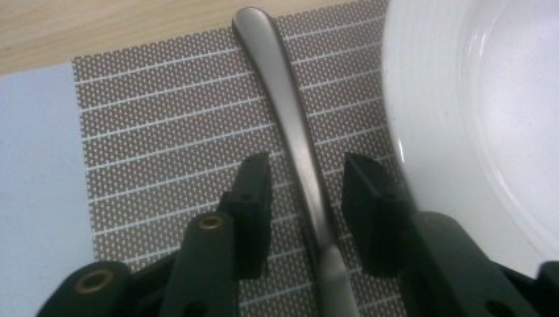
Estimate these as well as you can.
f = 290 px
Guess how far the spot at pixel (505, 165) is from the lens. Around 10.9 cm
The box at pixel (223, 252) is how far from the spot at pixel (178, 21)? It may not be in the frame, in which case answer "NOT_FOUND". NOT_FOUND
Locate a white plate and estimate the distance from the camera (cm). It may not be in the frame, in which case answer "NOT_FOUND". (475, 106), 10.9 cm
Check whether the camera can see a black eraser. No
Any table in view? Yes
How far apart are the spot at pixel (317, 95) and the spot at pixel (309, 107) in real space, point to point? Around 0.6 cm
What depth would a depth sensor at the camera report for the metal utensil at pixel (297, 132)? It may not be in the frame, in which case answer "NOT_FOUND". Around 9.6 cm
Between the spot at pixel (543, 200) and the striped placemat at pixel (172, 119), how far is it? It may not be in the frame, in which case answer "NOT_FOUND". Around 14.7 cm
